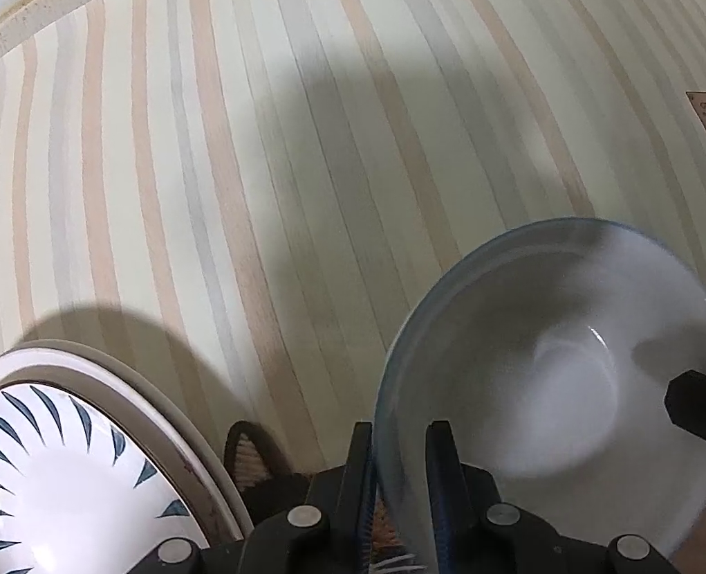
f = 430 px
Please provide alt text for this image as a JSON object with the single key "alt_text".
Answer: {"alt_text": "Black gripper fingers at the edge of a pale bowl, beside a patterned plate and a striped surface."}
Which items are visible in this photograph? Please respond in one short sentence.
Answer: A bowl, a patterned plate, black gripper fingers and a striped surface are visible.
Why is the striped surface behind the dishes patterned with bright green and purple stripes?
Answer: It is not; its stripes are muted pinkish-tan and grey.
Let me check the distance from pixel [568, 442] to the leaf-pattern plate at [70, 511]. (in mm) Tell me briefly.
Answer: Straight-line distance, pixel [568, 442] to the leaf-pattern plate at [70, 511]: 253 millimetres.
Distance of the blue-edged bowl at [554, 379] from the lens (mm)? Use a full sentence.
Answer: By my estimate, the blue-edged bowl at [554, 379] is 140 millimetres from the camera.
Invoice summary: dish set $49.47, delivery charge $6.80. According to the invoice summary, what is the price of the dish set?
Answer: $49.47
